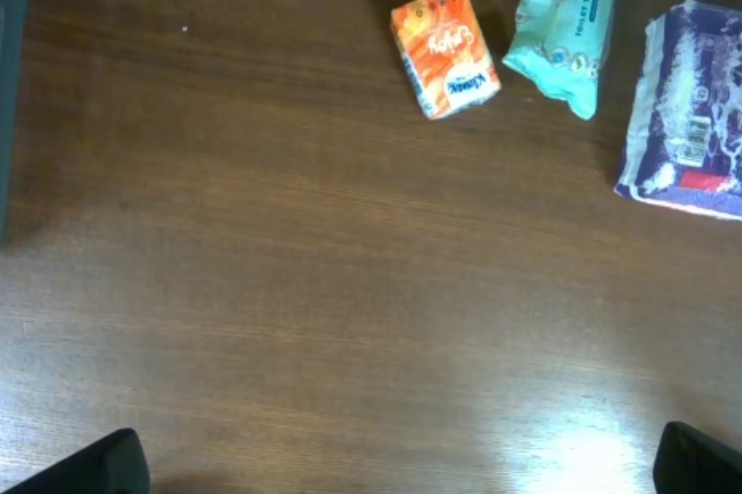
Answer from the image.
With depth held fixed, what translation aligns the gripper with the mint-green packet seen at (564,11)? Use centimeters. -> right: 10.5 / up: 7.8
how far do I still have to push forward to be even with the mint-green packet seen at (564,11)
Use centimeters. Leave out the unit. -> 30.6
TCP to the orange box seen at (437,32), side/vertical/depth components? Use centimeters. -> right: 2.2 / up: 6.5 / forward: 30.6
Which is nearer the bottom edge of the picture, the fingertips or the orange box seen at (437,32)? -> the fingertips
